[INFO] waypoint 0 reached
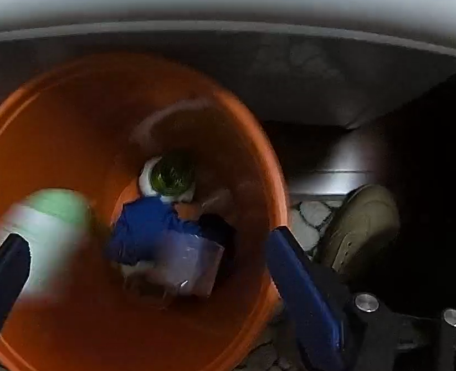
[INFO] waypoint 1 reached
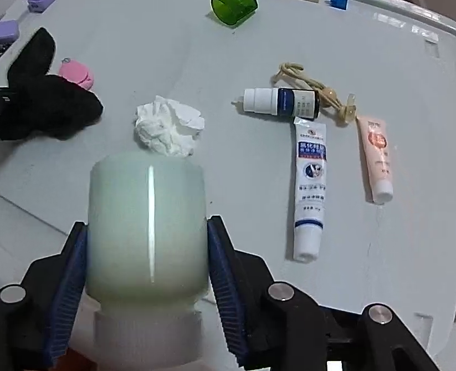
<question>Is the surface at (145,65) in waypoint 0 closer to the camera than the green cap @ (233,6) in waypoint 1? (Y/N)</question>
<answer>Y</answer>
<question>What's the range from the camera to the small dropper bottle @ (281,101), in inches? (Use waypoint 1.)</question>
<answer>10.7</answer>
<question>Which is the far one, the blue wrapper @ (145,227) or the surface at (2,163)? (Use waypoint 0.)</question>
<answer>blue wrapper @ (145,227)</answer>
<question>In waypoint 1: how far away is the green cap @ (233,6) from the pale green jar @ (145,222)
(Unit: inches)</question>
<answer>11.9</answer>
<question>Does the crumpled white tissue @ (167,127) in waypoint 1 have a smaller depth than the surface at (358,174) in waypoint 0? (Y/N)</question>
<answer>Y</answer>
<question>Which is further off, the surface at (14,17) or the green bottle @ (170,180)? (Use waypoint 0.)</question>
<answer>green bottle @ (170,180)</answer>
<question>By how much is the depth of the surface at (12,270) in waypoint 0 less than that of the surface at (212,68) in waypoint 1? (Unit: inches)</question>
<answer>8.8</answer>
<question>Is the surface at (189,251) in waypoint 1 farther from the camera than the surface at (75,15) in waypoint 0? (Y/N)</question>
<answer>N</answer>
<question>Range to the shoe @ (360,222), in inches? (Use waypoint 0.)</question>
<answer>16.0</answer>
